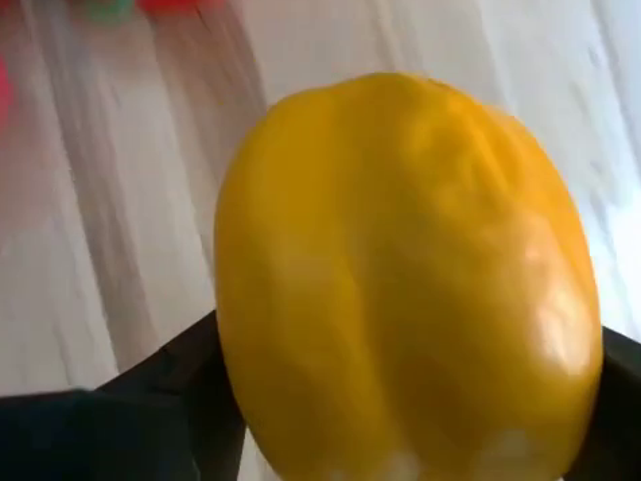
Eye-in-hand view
**Question:** Next: the spot at <379, 442> or the spot at <78, 267>, which is closer to the camera? Answer in JSON.
**Answer:** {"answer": "spot at <379, 442>"}

**Question:** Find the depth of the spot at <372, 84>. Measure in cm. Answer in JSON.
**Answer:** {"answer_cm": 8.0}

**Question:** Find the depth of the yellow pepper at <408, 267>. Measure in cm. Answer in JSON.
**Answer:** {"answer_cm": 6.4}

**Question:** The spot at <598, 421> is how far from the camera (cm)? Answer in JSON.
**Answer:** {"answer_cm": 6.6}

**Question:** Looking at this photo, what's the depth of the spot at <268, 38> (cm)? Answer in JSON.
**Answer:** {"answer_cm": 22.1}

**Question:** Is the spot at <197, 332> nearer the camera than the spot at <94, 96> is? Answer in JSON.
**Answer:** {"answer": true}

